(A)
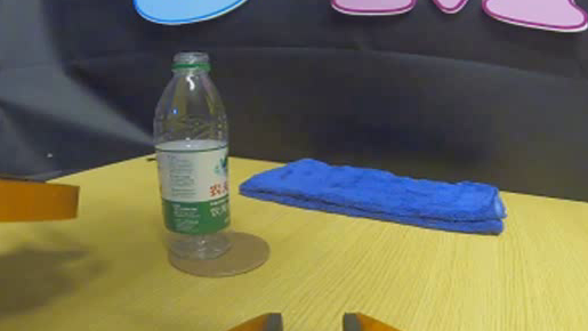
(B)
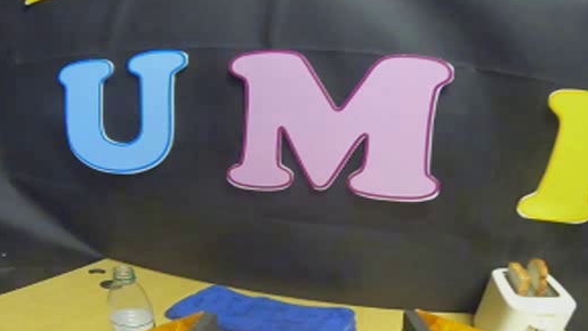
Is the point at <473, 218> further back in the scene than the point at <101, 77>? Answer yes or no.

no

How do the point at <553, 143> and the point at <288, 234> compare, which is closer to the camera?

the point at <553, 143>

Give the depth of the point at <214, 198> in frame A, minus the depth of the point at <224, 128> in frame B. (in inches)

-16.6 inches

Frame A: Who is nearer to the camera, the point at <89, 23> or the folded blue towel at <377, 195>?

the folded blue towel at <377, 195>

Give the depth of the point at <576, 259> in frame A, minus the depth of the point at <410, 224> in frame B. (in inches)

-14.8 inches

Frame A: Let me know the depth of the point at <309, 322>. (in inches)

9.8 inches

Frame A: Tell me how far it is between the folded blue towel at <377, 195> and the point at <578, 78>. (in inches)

14.8 inches

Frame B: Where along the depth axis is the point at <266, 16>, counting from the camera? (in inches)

27.2 inches

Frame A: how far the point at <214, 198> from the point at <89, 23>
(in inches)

29.2 inches

